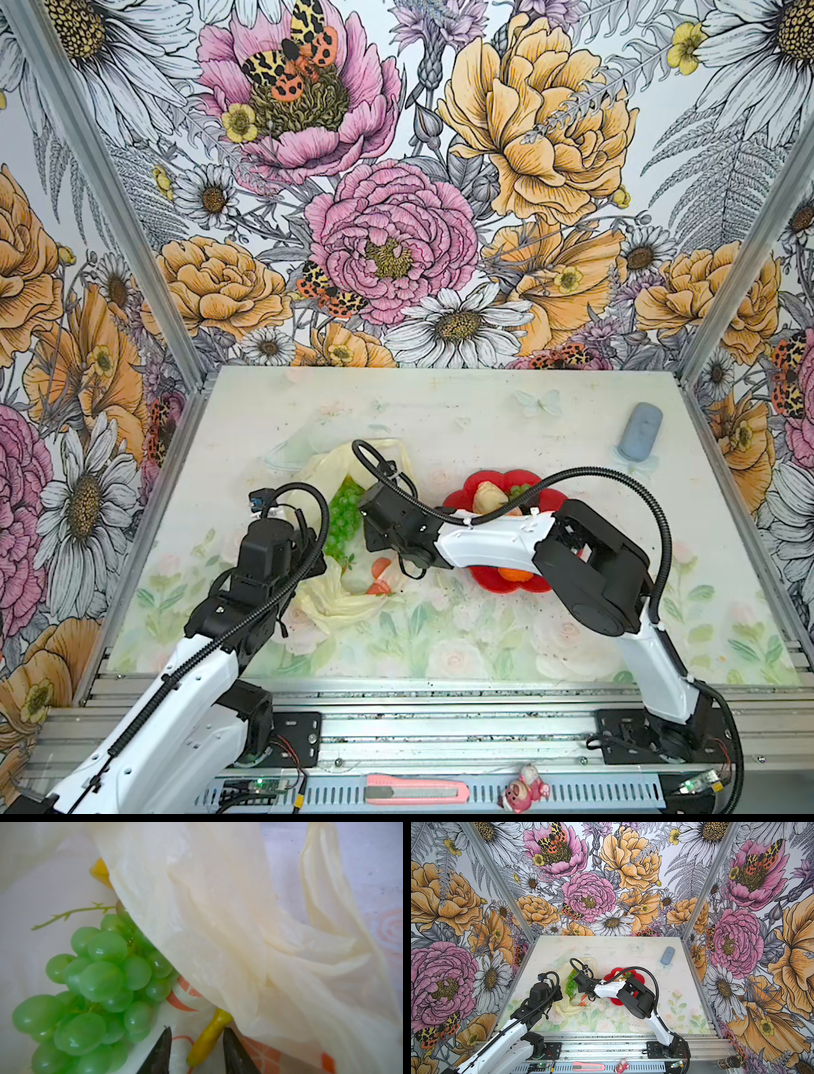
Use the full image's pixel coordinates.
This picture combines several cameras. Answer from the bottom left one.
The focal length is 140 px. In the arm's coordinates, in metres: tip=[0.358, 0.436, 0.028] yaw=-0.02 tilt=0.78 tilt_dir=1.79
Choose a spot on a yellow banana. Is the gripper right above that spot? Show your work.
Yellow banana: at (207, 1038)
Going straight down, the gripper lands at: (198, 1033)
Error right in the image ≈ 0.007 m
Error up in the image ≈ -0.003 m
Image right, in the arm's axes = (cos(yaw), sin(yaw)) = (cos(-0.02), sin(-0.02)) = (1.000, -0.020)
Image up, in the arm's axes = (-sin(yaw), cos(yaw)) = (0.020, 1.000)
Move = error right × image right + error up × image up = 0.007 × (1.000, -0.020) + (-0.003) × (0.020, 1.000) = (0.007, -0.003) m
New position = tip + move = (0.358, 0.436) + (0.007, -0.003) = (0.365, 0.433) m
Length of the move = √(0.007² + (-0.003)²) = 0.008 m
Lined up (within 0.02 m)? 0.008 < 0.02, so yes
